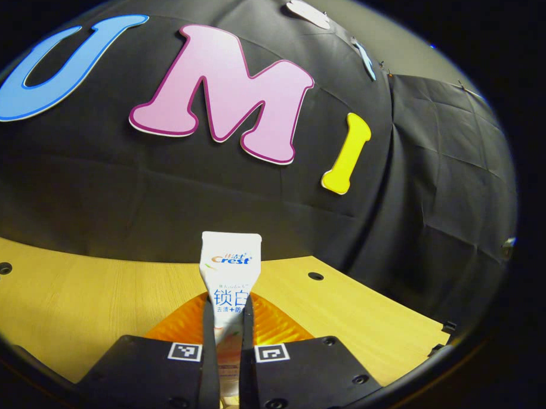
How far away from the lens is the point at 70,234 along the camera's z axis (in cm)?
20.8

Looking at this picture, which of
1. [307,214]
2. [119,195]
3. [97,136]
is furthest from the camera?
[307,214]

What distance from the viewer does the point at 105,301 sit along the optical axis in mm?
182

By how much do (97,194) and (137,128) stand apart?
150mm

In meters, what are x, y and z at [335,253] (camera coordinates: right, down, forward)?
(0.285, 0.235, 0.791)

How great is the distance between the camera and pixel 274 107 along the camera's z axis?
1.205 ft

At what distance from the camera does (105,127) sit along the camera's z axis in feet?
0.63

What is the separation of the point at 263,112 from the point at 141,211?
1.086ft

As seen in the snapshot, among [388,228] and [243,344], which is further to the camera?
[388,228]

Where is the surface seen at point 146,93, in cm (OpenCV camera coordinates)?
(-19.1, -21.5, 21.1)

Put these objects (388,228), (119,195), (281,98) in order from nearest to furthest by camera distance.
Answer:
1. (119,195)
2. (281,98)
3. (388,228)

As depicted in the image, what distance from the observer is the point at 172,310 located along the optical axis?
245 mm

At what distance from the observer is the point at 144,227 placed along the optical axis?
0.31 m

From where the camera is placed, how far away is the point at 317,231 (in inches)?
25.45

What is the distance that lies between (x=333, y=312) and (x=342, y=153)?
1.672ft

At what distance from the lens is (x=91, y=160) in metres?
0.20

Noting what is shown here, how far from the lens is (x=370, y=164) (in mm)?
701

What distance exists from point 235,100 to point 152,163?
0.672ft

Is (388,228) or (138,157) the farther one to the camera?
(388,228)

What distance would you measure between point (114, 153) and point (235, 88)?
0.846ft

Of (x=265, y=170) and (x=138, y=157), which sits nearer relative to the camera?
(x=138, y=157)

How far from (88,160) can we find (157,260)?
290mm

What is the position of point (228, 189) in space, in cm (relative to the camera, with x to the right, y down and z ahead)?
(-9.1, -3.6, 38.3)
